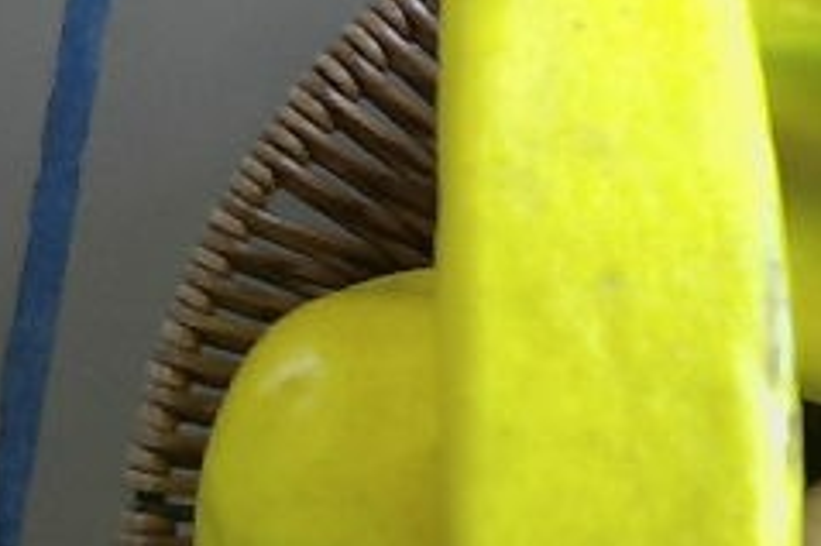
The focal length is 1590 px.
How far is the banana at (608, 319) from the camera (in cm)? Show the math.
Real span ≈ 3.6 cm
Opposite edges: (441, 322), (788, 317)
Apparent span = √((788 - 441)² + (322 - 317)²) = 347 px
Depth = focal length × real span / apparent span = 1590 × 3.6 / 347 = 16.5 cm
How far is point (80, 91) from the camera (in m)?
0.32
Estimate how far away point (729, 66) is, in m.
0.17
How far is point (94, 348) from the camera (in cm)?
30.3
